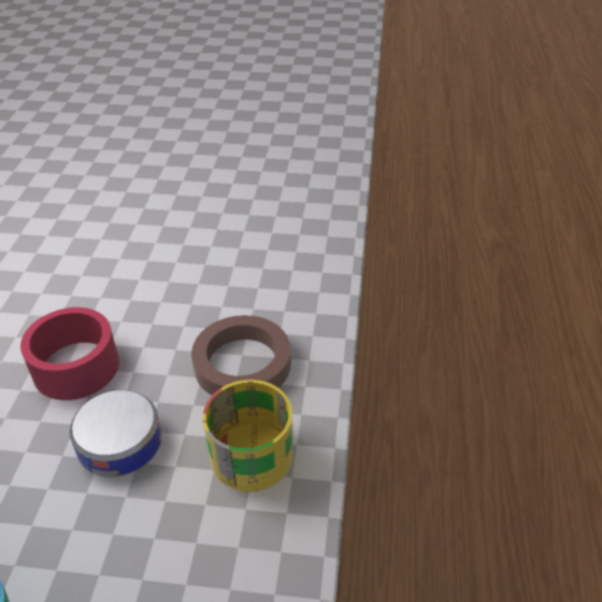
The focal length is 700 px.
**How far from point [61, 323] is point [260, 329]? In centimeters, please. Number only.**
22

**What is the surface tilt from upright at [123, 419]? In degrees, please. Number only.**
90

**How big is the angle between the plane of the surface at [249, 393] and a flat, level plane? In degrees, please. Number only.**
90

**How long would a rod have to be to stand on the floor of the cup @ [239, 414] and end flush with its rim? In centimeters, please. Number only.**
6

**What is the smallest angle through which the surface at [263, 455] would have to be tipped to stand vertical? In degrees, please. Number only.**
0

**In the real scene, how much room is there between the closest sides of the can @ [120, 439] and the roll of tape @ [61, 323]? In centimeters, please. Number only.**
3

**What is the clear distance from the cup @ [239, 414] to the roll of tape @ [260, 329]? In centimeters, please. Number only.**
3

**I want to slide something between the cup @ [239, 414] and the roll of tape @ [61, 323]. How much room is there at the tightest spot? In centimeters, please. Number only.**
15

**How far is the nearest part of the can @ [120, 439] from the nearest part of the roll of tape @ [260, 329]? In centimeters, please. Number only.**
6

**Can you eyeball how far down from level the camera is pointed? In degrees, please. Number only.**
43

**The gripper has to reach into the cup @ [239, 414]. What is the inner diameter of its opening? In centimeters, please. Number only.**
8

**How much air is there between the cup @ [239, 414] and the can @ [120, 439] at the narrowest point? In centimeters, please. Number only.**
5

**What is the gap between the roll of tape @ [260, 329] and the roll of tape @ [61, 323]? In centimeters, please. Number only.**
8

